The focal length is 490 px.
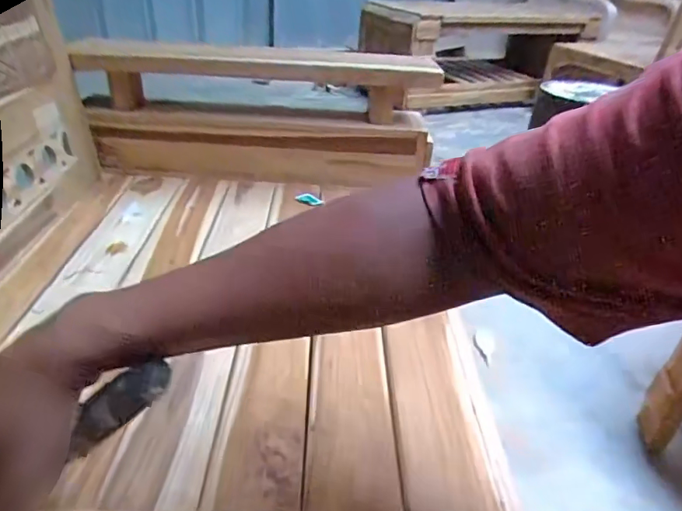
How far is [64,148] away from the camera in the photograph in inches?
25.99

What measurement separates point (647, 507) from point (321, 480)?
0.611m

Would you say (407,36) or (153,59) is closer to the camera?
(153,59)

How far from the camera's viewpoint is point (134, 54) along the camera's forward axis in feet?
2.275

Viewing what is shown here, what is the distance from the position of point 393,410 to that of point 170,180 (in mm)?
534

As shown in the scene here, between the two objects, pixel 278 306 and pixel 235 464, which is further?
pixel 235 464

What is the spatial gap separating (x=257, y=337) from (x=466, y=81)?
2381 mm

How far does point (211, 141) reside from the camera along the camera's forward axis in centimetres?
74.9

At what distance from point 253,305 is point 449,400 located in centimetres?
22.8

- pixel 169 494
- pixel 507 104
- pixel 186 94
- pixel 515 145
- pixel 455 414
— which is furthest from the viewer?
pixel 507 104

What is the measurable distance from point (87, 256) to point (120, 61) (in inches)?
11.99

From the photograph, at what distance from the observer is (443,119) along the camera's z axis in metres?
2.458

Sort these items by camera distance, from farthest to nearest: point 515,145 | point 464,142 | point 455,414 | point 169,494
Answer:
point 464,142 > point 455,414 > point 169,494 > point 515,145

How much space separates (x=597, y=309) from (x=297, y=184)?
0.575 meters

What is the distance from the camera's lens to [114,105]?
763mm

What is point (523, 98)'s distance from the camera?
2684 millimetres

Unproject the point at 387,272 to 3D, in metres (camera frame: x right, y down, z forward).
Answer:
(0.027, 0.010, 0.281)

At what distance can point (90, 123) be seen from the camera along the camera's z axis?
0.723 m

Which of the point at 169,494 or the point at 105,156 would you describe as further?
the point at 105,156

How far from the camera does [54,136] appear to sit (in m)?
0.643

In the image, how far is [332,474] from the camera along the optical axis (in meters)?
0.384

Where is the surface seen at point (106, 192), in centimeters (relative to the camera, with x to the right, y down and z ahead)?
(-34.8, -9.3, 72.7)

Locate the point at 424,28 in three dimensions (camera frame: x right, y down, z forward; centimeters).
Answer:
(36.9, -100.8, 216.5)
